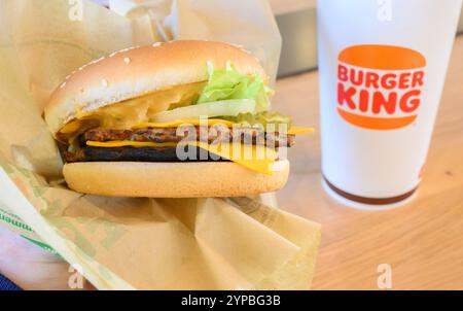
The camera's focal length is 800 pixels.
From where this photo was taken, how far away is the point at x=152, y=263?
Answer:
13.4 inches
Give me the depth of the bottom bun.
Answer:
14.1 inches
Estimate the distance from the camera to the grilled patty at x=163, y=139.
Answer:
14.0 inches
